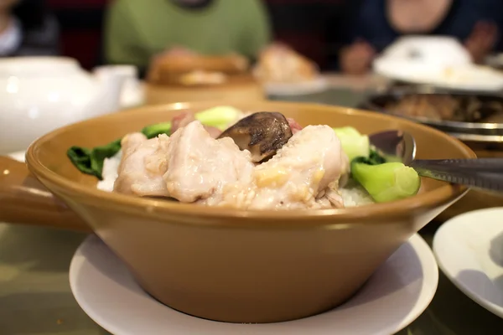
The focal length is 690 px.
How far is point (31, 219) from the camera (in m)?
0.326
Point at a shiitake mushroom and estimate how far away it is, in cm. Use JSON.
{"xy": [260, 134], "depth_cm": 29.5}
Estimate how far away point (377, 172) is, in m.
0.310
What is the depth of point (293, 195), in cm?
26.8
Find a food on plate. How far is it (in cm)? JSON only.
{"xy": [246, 164], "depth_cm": 28.2}
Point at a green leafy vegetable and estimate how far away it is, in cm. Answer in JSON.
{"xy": [385, 177], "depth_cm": 30.5}
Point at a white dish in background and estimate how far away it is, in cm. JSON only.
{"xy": [427, 50], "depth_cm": 79.7}
